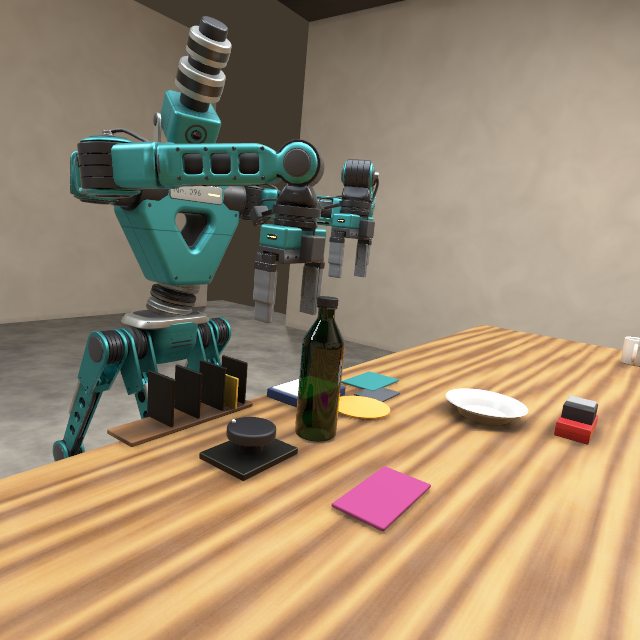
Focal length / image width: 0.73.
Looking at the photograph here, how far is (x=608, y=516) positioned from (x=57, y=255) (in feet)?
16.539

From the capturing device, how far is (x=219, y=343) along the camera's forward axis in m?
1.373

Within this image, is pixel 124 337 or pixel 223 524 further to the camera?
pixel 124 337

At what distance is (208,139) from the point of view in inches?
43.24

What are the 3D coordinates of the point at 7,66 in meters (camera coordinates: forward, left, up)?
(4.012, 2.643, 2.144)

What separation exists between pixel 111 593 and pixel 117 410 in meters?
2.447

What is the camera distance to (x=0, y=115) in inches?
158.79

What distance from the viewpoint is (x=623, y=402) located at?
1078mm

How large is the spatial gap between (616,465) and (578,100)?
11.993 feet

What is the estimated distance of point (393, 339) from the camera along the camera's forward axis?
4618 millimetres

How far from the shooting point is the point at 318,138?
491.6cm

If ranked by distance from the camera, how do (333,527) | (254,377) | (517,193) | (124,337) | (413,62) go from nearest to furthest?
(333,527)
(124,337)
(254,377)
(517,193)
(413,62)

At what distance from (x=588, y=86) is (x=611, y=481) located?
3746 millimetres

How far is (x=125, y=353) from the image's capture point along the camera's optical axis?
1.118m

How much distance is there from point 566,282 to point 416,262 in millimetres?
1270

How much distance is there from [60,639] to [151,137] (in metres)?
5.580

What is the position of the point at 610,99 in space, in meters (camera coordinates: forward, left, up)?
(3.413, -2.090, 1.587)

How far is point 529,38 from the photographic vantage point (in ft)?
12.083

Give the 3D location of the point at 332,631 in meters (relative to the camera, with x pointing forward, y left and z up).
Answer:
(0.382, -0.010, -0.251)

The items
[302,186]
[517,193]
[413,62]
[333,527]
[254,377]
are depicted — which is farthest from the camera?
[413,62]

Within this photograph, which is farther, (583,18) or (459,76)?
(459,76)

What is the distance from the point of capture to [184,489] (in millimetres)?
565

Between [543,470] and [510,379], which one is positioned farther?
[510,379]
